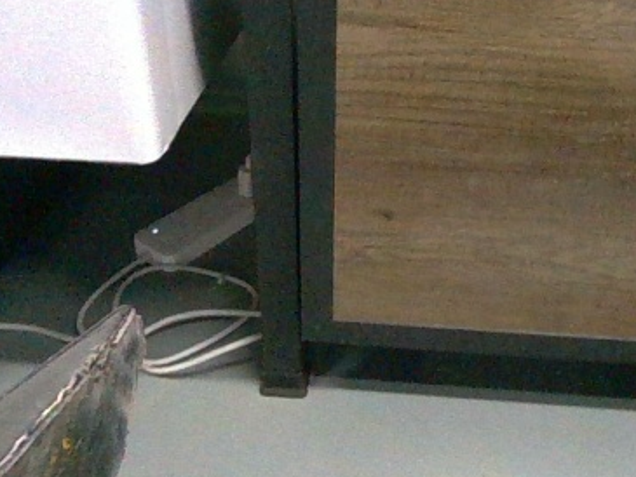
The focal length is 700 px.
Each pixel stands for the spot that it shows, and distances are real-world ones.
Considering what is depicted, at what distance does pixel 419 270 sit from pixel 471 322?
0.263 ft

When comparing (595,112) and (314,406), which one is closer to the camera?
(595,112)

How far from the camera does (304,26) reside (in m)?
0.485

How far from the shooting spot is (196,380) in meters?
0.776

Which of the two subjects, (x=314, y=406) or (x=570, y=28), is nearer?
(x=570, y=28)

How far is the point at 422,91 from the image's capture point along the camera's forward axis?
508 millimetres

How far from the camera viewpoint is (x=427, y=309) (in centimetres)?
64.9

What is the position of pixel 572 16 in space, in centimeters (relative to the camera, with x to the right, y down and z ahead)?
(17.5, -15.2, 45.8)

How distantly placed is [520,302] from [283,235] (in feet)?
0.727

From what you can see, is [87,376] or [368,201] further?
[368,201]

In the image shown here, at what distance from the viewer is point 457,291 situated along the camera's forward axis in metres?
0.629

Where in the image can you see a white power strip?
[192, 225]

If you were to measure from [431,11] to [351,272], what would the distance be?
0.836 feet

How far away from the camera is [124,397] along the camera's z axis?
98 mm

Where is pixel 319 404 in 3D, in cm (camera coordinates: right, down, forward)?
(0.3, 17.4, 74.5)

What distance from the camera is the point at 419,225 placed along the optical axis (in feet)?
1.926

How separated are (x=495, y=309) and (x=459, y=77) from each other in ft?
0.773

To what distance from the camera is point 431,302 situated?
64.3 cm
